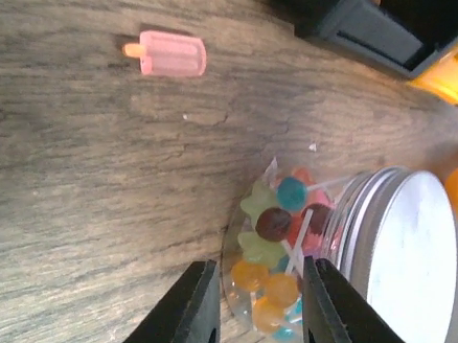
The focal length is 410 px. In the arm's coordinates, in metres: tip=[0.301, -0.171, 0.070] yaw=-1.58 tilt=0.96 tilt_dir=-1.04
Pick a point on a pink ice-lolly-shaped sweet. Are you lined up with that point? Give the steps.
Pink ice-lolly-shaped sweet: pixel (177, 55)
Where the gripper would land if lowered vertically: (113, 241)
Gap right in the image ~ 0.023 m
Gap up in the image ~ 0.063 m
Image right, in the arm's axes = (cos(yaw), sin(yaw)) = (cos(-1.58), sin(-1.58)) = (-0.009, -1.000)
Image up, in the arm's axes = (-sin(yaw), cos(yaw)) = (1.000, -0.009)
Move = gap right * image right + gap up * image up = 0.023 * (-0.009, -1.000) + 0.063 * (1.000, -0.009) = (0.063, -0.024) m
Target = tip + move = (0.301, -0.171) + (0.063, -0.024) = (0.364, -0.195) m
Distance to move = sqrt(0.063**2 + (-0.024)**2) = 0.067 m
Lined up (within 0.02 m)? 0.067 >= 0.02, so no
